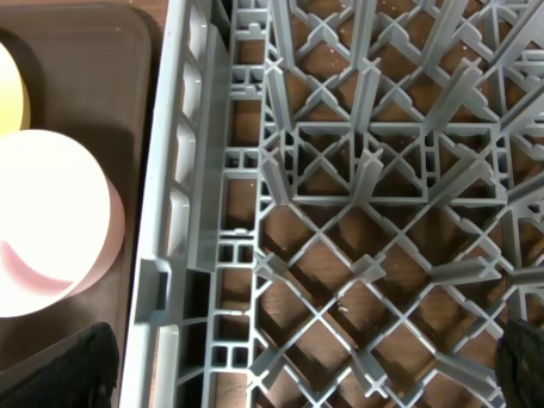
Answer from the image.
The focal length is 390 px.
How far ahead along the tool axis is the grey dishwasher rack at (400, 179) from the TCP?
0.191 meters
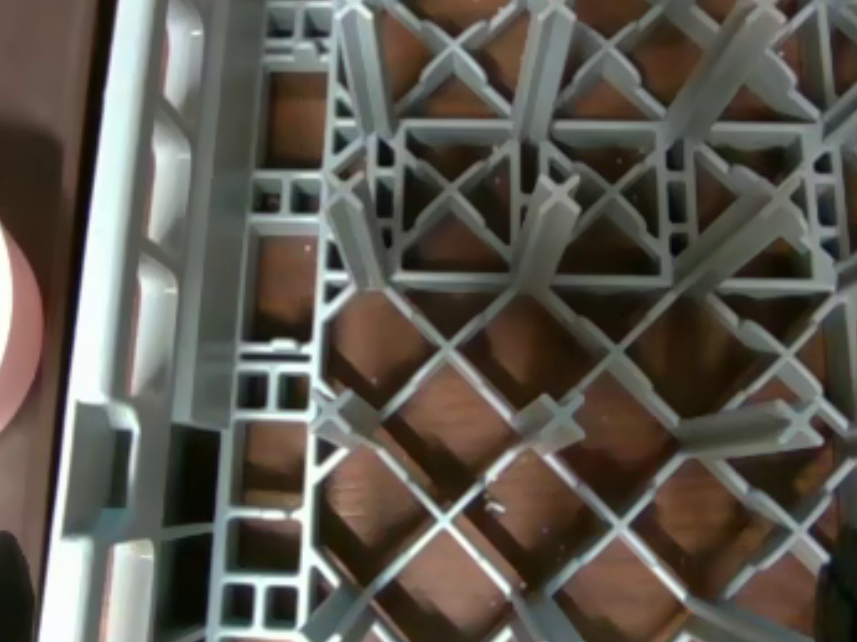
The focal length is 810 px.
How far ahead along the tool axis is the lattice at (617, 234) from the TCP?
0.193 meters
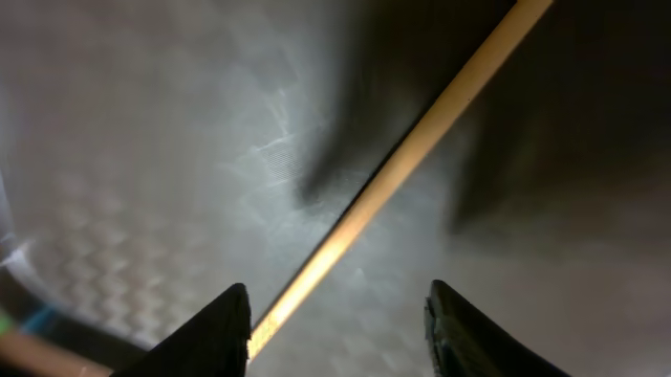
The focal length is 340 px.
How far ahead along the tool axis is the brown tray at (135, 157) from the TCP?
0.042 meters
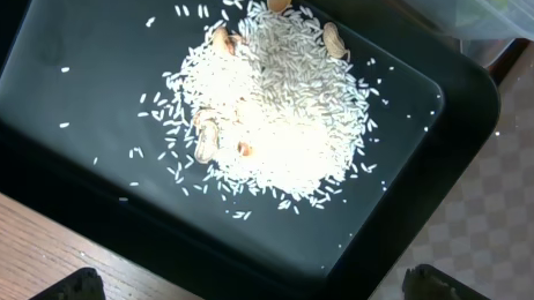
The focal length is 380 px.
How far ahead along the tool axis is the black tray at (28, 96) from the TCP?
0.155 meters
